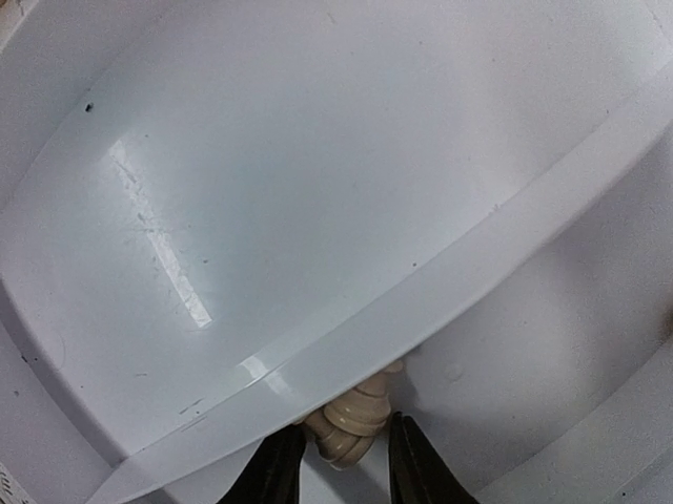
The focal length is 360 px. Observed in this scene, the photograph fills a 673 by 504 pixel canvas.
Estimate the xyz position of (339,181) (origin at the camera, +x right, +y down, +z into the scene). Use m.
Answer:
(0.000, -0.016, 0.082)

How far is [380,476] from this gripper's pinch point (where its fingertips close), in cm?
2.1

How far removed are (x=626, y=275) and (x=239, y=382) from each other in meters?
0.117

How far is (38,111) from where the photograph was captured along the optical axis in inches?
3.26

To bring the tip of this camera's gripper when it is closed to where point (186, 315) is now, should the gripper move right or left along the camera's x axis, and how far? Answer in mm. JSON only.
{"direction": "left", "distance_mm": 42}

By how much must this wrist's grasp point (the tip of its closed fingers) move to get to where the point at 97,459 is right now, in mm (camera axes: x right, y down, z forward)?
(-90, 25, 2)

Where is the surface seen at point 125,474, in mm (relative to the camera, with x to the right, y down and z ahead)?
(-73, 78, 92)

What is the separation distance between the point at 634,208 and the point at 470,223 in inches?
2.16

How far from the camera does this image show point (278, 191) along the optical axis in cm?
8.3

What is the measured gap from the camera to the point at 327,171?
0.268 ft

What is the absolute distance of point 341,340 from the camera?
85 mm

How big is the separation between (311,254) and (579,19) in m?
0.102

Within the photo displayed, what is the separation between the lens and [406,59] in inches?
3.02

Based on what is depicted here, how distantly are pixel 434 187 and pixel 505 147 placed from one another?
0.021m

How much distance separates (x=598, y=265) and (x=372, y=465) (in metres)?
0.088

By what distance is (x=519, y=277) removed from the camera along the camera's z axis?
0.084 metres

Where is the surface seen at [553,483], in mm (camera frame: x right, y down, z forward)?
(67, 73, 80)

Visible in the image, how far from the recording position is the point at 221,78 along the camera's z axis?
0.079 meters

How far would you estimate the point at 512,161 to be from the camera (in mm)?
79

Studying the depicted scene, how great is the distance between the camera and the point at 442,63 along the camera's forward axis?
0.076 metres

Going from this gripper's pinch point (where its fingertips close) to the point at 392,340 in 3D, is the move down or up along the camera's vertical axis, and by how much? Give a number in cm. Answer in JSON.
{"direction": "up", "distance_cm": 3.2}
